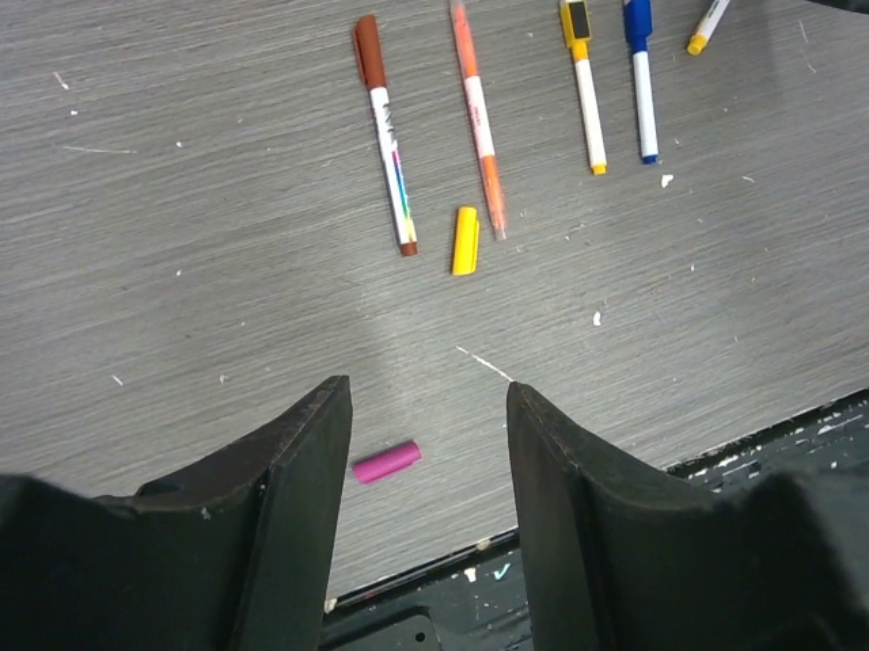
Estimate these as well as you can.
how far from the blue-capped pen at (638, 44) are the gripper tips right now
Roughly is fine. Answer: about 31 cm
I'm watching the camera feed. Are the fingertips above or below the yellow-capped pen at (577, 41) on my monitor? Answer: below
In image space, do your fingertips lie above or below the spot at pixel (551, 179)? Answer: below
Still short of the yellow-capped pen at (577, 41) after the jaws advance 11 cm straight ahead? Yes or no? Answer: yes
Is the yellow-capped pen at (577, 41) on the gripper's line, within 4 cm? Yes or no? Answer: no
